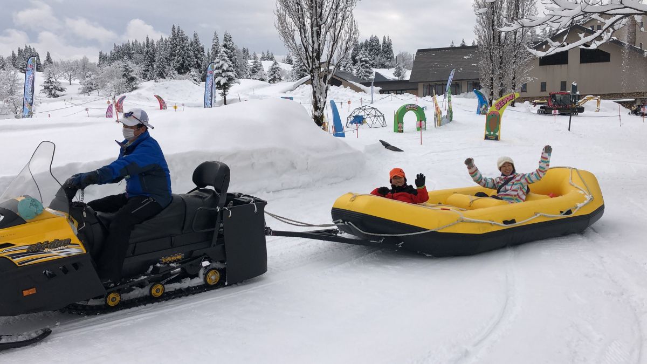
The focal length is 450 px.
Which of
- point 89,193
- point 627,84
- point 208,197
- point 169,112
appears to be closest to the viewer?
point 208,197

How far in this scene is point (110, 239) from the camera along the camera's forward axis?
365cm

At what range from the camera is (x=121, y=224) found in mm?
3678

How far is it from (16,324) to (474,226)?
451 cm

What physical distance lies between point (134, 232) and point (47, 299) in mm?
796

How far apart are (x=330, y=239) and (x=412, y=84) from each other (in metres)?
46.9

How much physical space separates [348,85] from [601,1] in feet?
135

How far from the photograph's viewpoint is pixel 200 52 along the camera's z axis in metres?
62.8

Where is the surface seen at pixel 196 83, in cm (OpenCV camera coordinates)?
(-1560, -1205, 5512)

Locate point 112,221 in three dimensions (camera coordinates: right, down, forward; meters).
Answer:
(-1.74, 0.33, 3.70)

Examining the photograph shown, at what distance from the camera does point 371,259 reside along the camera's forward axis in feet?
17.2

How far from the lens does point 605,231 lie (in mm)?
6207

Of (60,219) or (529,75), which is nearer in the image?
(60,219)

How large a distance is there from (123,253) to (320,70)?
10841 mm

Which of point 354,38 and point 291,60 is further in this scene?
point 291,60

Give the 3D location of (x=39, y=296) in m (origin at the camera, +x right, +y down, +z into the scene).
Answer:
(-2.05, 0.83, 3.24)

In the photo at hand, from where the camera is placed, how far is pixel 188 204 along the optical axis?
4168 millimetres

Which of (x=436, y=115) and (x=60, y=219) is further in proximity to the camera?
(x=436, y=115)

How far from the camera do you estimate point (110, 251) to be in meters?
3.65

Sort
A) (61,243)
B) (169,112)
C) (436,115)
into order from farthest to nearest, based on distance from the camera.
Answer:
1. (436,115)
2. (169,112)
3. (61,243)

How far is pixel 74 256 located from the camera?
3.35 meters

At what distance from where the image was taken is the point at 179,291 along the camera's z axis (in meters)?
4.14

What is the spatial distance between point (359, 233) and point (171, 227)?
2127mm
